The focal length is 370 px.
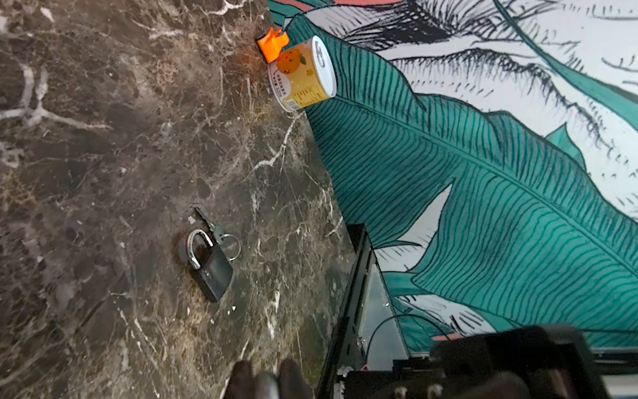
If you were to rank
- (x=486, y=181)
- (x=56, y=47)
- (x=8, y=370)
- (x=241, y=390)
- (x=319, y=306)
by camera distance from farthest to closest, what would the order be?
(x=486, y=181)
(x=319, y=306)
(x=56, y=47)
(x=8, y=370)
(x=241, y=390)

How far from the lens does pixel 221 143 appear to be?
0.333 metres

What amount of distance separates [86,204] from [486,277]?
2.135ft

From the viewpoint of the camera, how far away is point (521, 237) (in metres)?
0.646

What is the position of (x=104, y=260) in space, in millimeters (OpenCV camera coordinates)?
(-125, 33, 201)

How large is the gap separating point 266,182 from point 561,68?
0.426m

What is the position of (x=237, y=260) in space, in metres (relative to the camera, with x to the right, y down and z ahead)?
(-0.074, 0.049, 0.323)

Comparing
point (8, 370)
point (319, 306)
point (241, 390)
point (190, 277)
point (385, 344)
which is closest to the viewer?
point (241, 390)

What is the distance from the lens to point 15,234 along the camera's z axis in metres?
0.159

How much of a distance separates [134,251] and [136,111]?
0.302ft

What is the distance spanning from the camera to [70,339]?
177mm

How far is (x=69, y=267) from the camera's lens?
181 millimetres

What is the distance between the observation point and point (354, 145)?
646mm

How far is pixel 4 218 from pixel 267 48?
35.0 centimetres

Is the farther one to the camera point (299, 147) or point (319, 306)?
point (299, 147)

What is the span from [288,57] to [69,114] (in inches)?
11.80

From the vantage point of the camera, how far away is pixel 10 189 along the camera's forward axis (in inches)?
6.27

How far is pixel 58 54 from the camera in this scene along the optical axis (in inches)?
7.57

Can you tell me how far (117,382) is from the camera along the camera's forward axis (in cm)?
19.7

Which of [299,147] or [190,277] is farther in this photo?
[299,147]

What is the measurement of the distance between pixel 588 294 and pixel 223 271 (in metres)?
0.620

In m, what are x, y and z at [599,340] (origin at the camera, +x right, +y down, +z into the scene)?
(0.438, 0.206, 0.690)

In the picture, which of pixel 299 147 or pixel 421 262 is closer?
pixel 299 147
